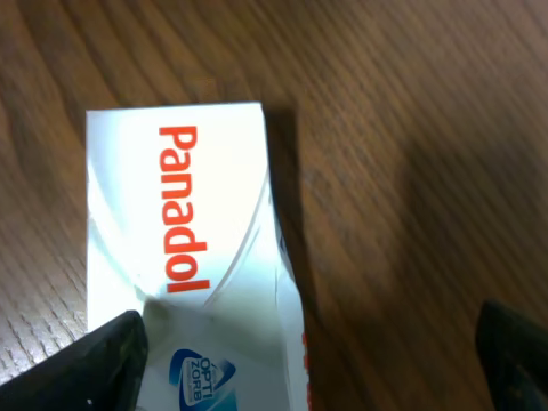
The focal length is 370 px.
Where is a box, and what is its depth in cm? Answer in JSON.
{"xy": [188, 263], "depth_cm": 10.1}
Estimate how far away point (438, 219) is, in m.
0.141
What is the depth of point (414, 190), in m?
0.141
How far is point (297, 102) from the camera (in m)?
0.140
